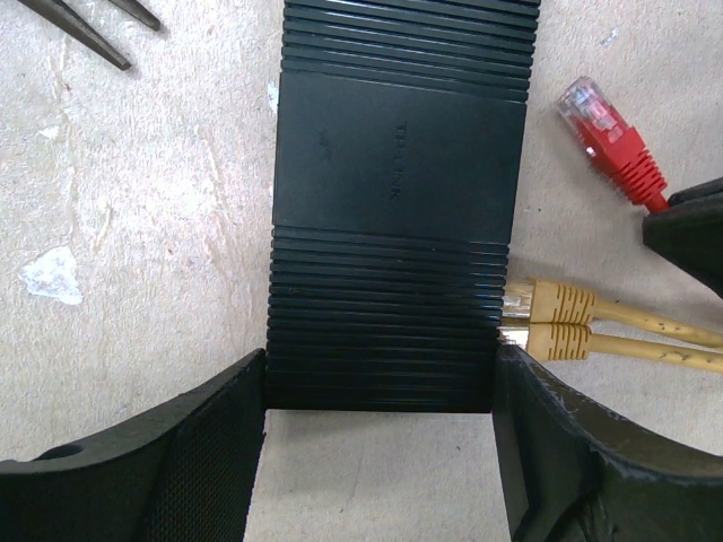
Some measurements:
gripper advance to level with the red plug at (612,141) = 1.8 in
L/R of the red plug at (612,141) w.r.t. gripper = right
